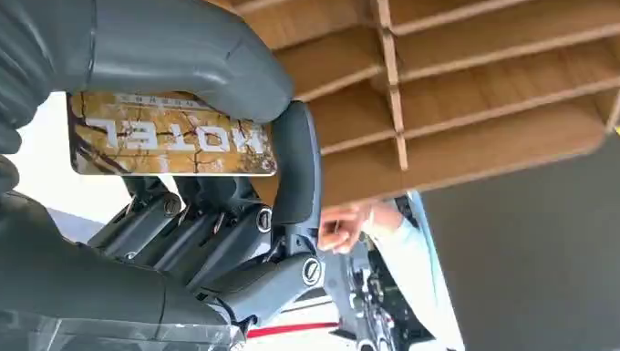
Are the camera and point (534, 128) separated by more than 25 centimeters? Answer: no
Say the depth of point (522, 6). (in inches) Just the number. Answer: 6.7
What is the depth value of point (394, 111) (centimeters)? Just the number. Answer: 17.8
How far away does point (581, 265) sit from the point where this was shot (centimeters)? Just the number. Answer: 24.0
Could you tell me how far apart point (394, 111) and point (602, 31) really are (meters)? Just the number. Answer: 0.083
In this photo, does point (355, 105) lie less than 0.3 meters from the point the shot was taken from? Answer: yes
